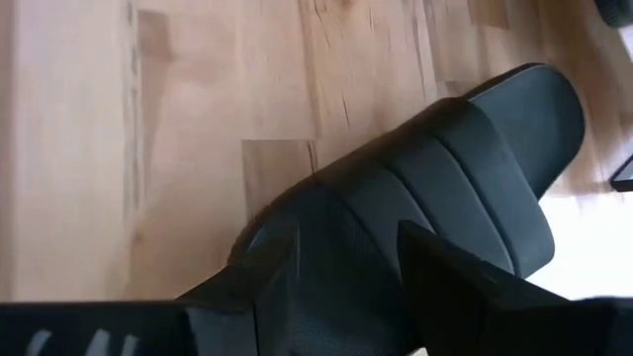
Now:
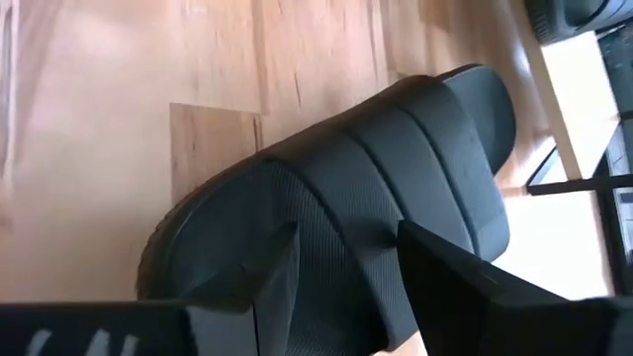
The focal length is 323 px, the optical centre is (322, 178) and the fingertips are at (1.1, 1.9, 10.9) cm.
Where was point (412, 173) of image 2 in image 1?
[442, 192]
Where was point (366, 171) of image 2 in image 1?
[397, 193]
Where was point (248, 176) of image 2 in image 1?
[301, 198]
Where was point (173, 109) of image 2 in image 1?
[244, 144]
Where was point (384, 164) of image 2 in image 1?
[414, 186]
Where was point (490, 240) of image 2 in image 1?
[529, 251]
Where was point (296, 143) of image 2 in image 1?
[336, 171]
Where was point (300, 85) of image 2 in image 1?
[348, 108]
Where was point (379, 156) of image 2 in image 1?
[409, 180]
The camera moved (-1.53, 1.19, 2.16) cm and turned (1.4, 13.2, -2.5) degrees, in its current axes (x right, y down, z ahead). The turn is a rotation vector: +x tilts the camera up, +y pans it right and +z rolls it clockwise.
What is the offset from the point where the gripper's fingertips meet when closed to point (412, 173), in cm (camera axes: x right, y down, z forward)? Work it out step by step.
Match in image 1: (442, 192)
Lens distortion: small
With the camera's turn undone = (442, 192) rotated by (-1.4, -13.2, 2.5) degrees = (362, 202)
Shift in x = 362 - 412 = -50 px
Pixels from centre = 362 - 322 = 40 px
Depth = (focal length * move right - pixels from centre * move ahead) / shift = (323 * (-1.53) - 40 * 2.16) / (-50) = (-494.19 - 86.4) / (-50) = -580.59 / (-50) = 11.6 cm
Right of the camera = (x - centre x) * depth / focal length = (412 - 322) * 11.6 / 323 = 3.2 cm
Down from the camera = (y - centre y) * depth / focal length = (173 - 178) * 11.6 / 323 = -0.2 cm
From the fingertips = (right, down, depth) - fingertips = (3.2, -0.2, 11.6) - (1.1, 1.9, 10.9) = (2.1, -2.1, 0.7) cm
Between the fingers? maybe
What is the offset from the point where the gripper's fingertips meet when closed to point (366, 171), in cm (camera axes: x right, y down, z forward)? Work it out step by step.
Match in image 1: (397, 193)
Lens distortion: small
With the camera's turn undone = (397, 193) rotated by (-1.4, -13.2, 2.5) degrees = (320, 202)
Shift in x = 320 - 366 = -46 px
Pixels from centre = 320 - 322 = -2 px
Depth = (focal length * move right - pixels from centre * move ahead) / shift = (323 * (-1.53) - (-2) * 2.16) / (-46) = (-494.19 - (-4.32)) / (-46) = -489.87 / (-46) = 10.6 cm
Right of the camera = (x - centre x) * depth / focal length = (366 - 322) * 10.6 / 323 = 1.4 cm
Down from the camera = (y - centre y) * depth / focal length = (171 - 178) * 10.6 / 323 = -0.2 cm
From the fingertips = (right, down, depth) - fingertips = (1.4, -0.2, 10.6) - (1.1, 1.9, 10.9) = (0.3, -2.1, -0.3) cm
Between the fingers? no
